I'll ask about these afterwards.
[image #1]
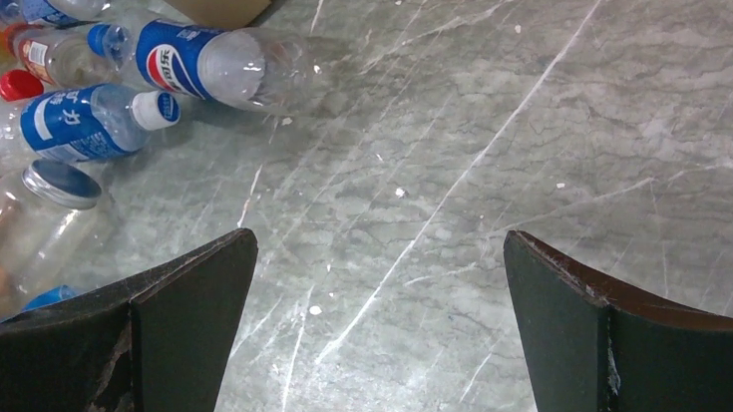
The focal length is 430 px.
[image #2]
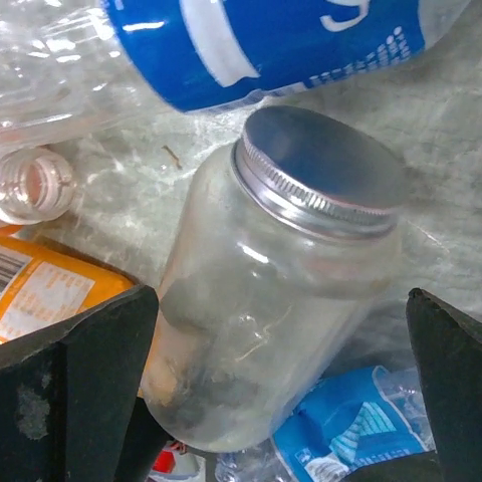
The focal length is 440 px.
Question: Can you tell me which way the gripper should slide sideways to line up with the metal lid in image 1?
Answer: Left

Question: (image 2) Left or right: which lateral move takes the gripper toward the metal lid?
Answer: Right

